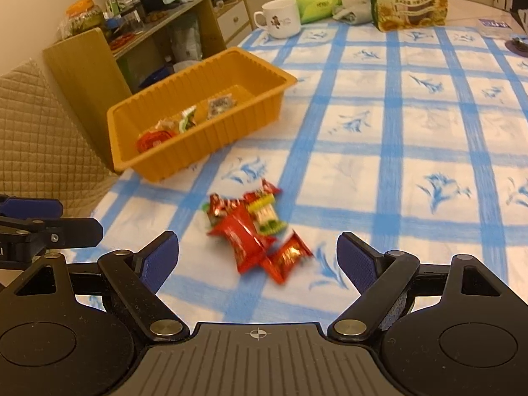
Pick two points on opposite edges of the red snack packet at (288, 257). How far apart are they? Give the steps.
True size ≈ 4.6 cm
Opposite edges: (269, 275), (304, 243)
Size in pixels = √((304 - 269)² + (275 - 243)²) = 47 px
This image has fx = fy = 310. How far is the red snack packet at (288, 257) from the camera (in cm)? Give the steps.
Distance from the camera = focal length × true size / size in pixels = 310 × 4.6 / 47 = 30.3 cm
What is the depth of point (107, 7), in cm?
114.4
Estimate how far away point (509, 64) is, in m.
0.447
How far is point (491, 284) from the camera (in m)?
0.063
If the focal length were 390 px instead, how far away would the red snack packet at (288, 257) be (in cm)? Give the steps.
Distance from the camera = focal length × true size / size in pixels = 390 × 4.6 / 47 = 38.2 cm
